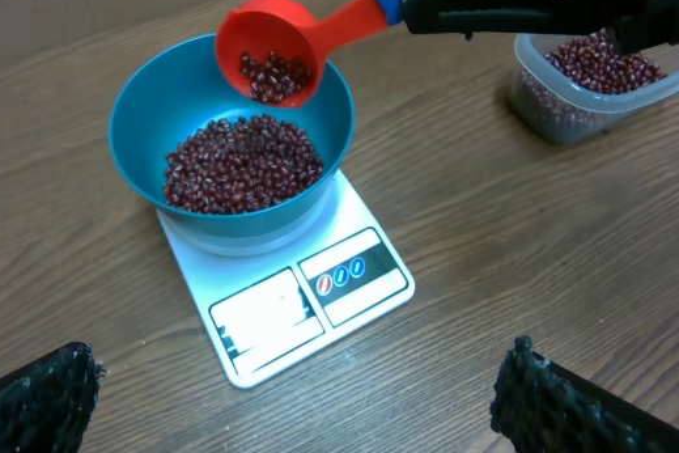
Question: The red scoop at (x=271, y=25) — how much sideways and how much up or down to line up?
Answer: 1.7 cm to the left, 6.5 cm up

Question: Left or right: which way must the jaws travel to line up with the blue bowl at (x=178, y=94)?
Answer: left

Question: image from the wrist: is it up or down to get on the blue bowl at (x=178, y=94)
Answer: up

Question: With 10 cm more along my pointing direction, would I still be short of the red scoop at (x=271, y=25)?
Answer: yep

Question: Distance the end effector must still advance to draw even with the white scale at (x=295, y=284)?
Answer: 19.1 cm

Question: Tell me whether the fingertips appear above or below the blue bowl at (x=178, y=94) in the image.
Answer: below

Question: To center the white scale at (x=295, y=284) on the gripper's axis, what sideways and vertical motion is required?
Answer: 0.6 cm to the left, 11.1 cm down

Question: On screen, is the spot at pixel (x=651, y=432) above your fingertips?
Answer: nope

